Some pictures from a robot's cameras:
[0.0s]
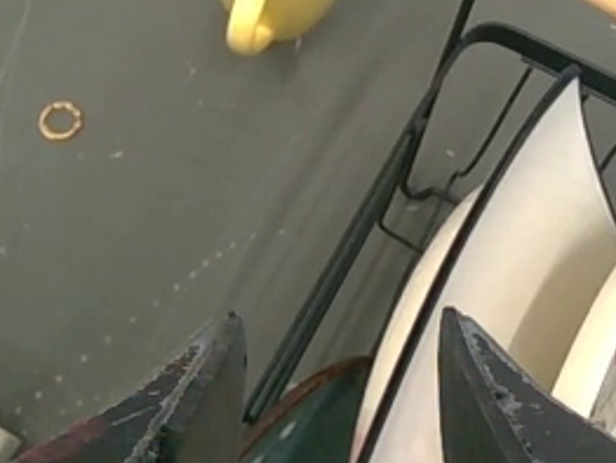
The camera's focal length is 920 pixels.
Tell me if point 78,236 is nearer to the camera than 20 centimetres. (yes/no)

No

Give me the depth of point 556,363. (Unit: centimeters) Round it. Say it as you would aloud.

Thirty-two centimetres

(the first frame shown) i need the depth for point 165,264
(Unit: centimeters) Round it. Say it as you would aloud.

Forty-nine centimetres

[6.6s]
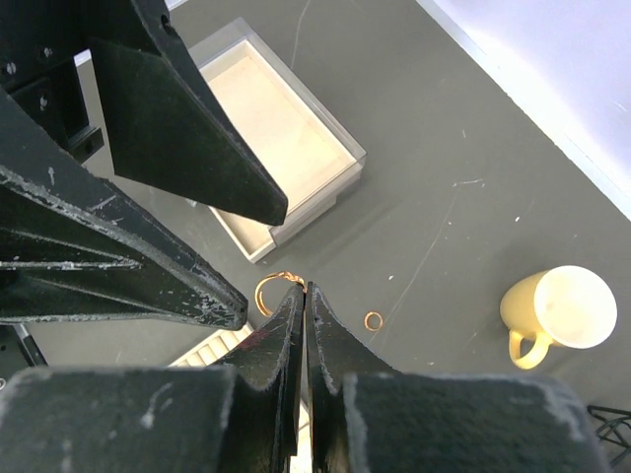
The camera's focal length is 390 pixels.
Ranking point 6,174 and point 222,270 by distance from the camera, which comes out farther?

Point 222,270

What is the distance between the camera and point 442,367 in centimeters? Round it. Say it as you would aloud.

Forty-six centimetres

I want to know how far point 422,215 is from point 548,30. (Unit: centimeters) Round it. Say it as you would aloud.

Twenty-seven centimetres

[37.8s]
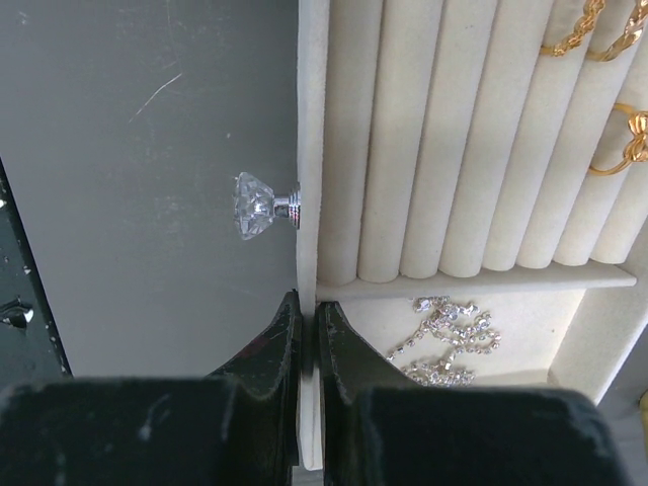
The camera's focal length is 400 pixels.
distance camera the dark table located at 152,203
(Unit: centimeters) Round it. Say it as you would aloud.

Twenty centimetres

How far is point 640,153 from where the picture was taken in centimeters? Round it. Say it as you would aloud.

Sixteen centimetres

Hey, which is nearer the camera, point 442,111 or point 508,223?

Point 442,111

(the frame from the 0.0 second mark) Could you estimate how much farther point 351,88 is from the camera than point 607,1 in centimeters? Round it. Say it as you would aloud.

Twenty centimetres

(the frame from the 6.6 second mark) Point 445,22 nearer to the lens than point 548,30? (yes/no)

No

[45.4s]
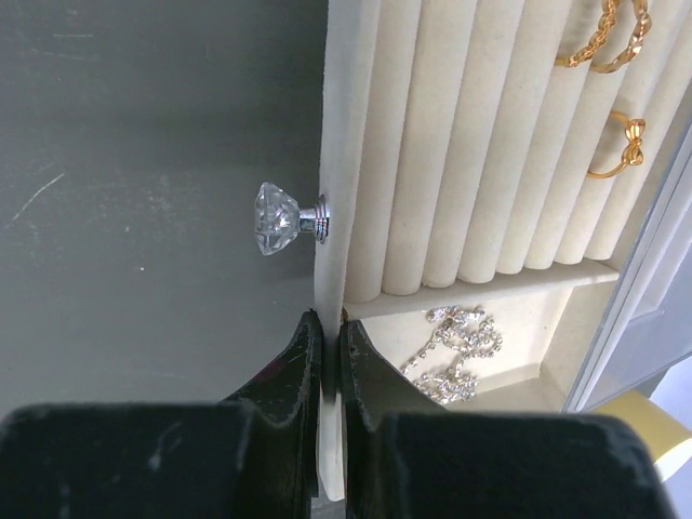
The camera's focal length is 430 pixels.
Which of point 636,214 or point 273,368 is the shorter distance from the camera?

Point 273,368

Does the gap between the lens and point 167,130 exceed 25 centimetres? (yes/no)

No

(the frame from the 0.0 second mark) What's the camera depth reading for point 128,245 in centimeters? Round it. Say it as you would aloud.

Forty-nine centimetres

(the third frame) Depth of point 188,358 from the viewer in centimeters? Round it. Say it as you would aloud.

Twenty-five centimetres

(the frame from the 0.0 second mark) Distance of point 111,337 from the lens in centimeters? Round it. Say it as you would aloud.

Forty-eight centimetres

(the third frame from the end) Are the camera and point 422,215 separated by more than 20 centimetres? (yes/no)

Yes

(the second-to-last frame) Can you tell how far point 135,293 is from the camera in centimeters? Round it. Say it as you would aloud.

Twenty-two centimetres

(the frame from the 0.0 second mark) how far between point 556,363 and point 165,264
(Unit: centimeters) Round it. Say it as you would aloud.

Twenty-four centimetres

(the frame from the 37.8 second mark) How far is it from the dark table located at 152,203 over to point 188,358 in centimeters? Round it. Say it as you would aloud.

Eleven centimetres

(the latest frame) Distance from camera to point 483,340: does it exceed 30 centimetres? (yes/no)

No

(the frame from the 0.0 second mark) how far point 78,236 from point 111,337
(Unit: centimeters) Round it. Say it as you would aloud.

Six centimetres

